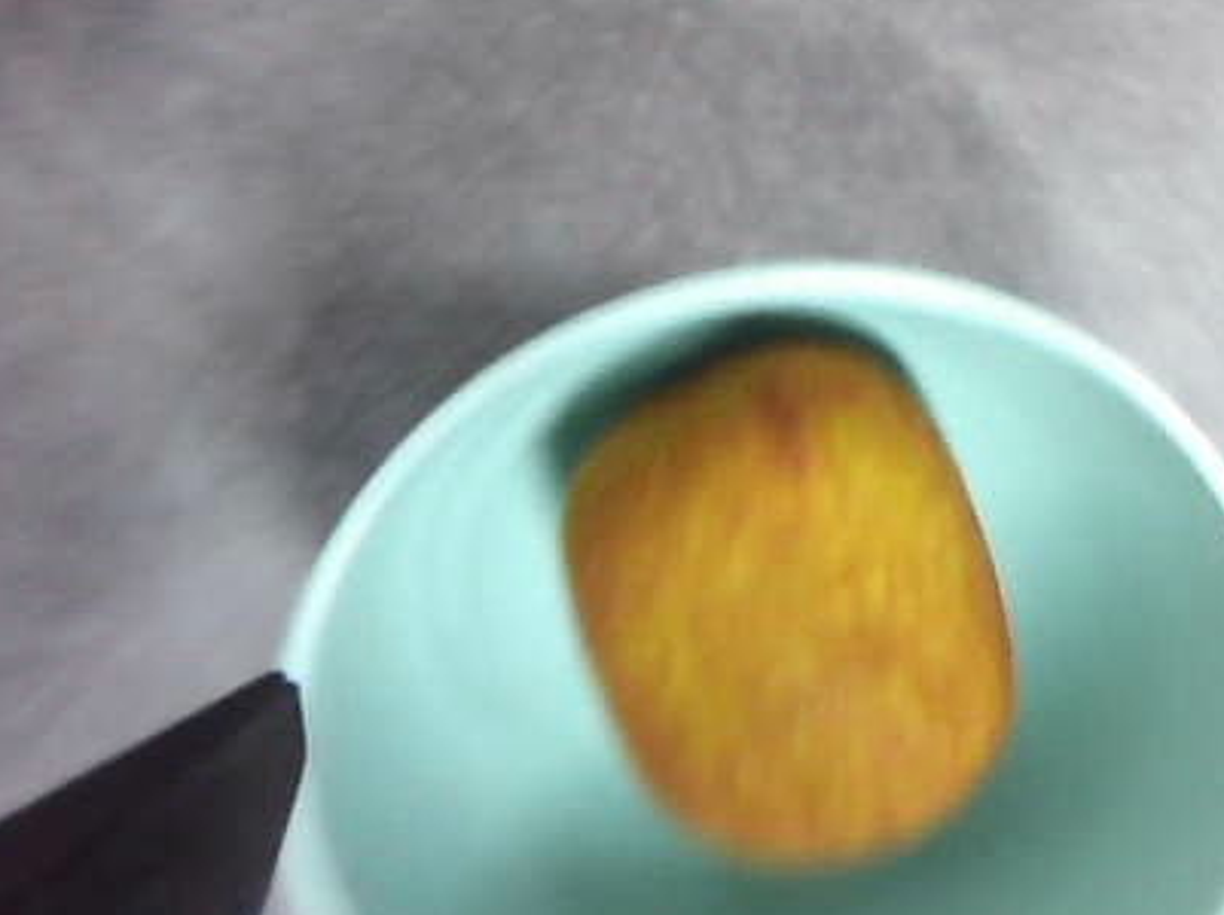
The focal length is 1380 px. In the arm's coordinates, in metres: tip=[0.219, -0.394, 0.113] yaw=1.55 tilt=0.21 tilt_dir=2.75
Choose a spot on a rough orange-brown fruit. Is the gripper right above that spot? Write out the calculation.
Rough orange-brown fruit: at (792, 599)
Where the gripper would land: (803, 554)
Gap right in the image ≈ -0.002 m
Gap up in the image ≈ -0.006 m
Image right, in the arm's axes = (cos(yaw), sin(yaw)) = (cos(1.55), sin(1.55)) = (0.021, 1.000)
Image up, in the arm's axes = (-sin(yaw), cos(yaw)) = (-1.000, 0.021)
Move = gap right × image right + gap up × image up = -0.002 × (0.021, 1.000) + (-0.006) × (-1.000, 0.021) = (0.006, -0.002) m
Goal = tip + move = (0.219, -0.394) + (0.006, -0.002) = (0.225, -0.396) m
Length of the move = √(0.006² + (-0.002)²) = 0.006 m
Lined up (within 0.02 m)? 0.006 < 0.02, so yes
